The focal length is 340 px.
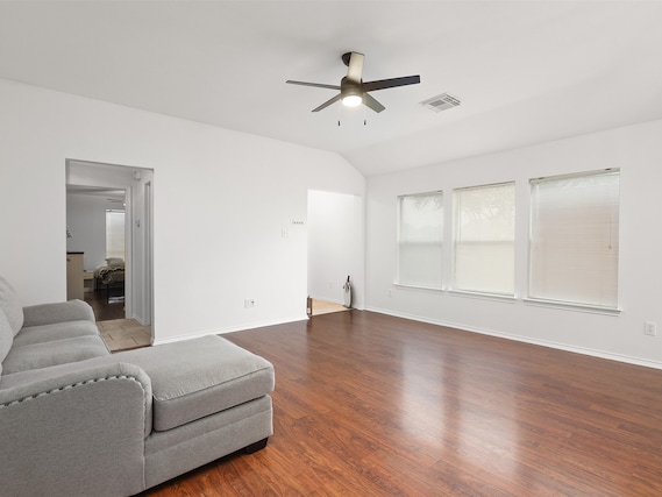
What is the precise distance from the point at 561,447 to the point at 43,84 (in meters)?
5.39

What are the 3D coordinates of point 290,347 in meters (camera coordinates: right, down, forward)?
(-0.50, 1.21, 4.20)

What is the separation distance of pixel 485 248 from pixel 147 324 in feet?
16.8

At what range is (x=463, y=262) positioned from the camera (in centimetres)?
522

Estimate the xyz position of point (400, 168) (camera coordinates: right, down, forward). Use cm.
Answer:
(121, -138, 590)

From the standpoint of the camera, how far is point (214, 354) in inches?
83.9

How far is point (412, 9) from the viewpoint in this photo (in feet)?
7.60

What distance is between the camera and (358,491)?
5.77 feet

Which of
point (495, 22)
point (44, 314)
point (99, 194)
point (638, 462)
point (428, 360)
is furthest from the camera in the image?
point (99, 194)

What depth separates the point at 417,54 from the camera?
284 centimetres

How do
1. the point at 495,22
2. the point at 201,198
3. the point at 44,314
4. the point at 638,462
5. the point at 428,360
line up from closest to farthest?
the point at 638,462 < the point at 495,22 < the point at 44,314 < the point at 428,360 < the point at 201,198

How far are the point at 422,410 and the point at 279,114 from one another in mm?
3570

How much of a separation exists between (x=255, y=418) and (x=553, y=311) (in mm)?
3893

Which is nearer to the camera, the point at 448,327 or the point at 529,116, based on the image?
the point at 529,116

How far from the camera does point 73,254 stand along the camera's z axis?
21.0ft

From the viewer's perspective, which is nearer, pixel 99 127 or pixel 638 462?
pixel 638 462

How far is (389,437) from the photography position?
2.25m

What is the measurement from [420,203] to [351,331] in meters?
2.48

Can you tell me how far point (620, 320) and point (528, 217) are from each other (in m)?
1.53

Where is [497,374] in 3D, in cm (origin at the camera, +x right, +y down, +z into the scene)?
(164, 124, 335)

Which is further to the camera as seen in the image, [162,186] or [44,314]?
[162,186]

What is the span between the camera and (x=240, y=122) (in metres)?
4.55

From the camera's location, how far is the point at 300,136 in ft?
16.8
